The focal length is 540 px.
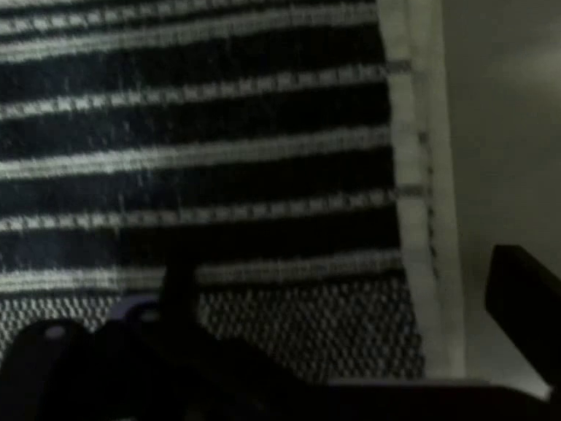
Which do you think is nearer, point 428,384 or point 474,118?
point 428,384

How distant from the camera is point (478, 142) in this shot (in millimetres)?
167

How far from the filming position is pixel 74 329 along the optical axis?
0.11m

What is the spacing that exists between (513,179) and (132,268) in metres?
0.12

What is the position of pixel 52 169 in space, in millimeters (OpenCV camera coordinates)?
(-71, -13, 161)

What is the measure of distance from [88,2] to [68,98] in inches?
1.17

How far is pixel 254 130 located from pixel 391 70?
0.04m

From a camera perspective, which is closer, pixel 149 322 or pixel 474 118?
pixel 149 322

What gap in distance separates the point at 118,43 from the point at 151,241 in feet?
0.20

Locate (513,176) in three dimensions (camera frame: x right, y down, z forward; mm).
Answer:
(71, -10, 167)

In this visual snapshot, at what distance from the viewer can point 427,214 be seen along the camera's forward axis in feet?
0.51

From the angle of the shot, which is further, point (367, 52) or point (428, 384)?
point (367, 52)

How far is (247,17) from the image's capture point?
6.11 inches

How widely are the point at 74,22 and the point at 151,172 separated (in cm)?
5.2

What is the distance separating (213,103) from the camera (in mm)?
157

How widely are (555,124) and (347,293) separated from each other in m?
0.08

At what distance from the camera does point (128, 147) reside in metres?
0.16

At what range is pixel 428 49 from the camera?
0.519 feet

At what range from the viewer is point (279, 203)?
0.16m

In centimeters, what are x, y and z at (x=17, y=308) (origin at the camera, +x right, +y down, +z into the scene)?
(-8.3, 3.1, 16.4)

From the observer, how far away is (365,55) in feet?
0.50
